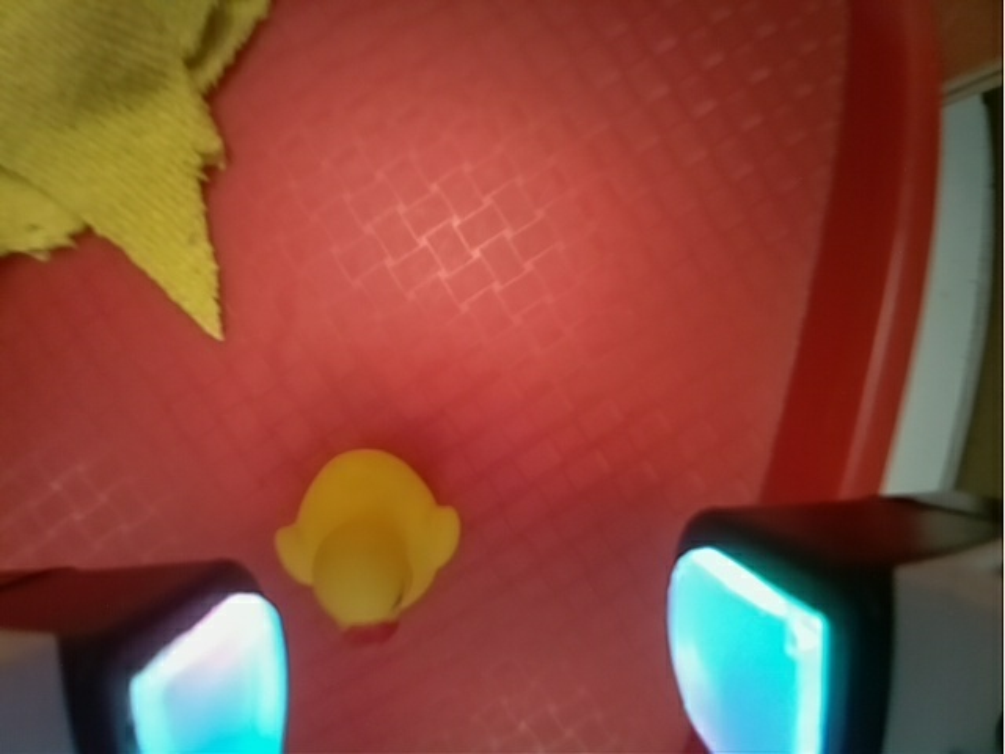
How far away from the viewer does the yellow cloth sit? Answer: Around 9.4 centimeters.
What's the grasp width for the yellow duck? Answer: Around 3.0 centimeters.
